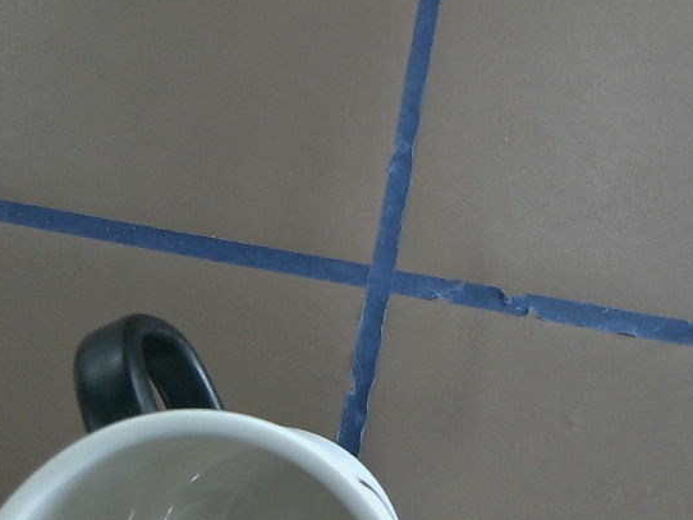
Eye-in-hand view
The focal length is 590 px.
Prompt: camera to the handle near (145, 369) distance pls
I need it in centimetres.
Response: 14.1

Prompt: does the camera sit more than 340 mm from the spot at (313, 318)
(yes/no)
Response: no

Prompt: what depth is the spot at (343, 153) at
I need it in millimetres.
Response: 259

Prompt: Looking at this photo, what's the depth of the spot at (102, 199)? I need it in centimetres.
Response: 26.0

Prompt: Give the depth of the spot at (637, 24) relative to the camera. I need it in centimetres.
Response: 26.9

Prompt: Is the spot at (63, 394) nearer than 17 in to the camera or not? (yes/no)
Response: yes

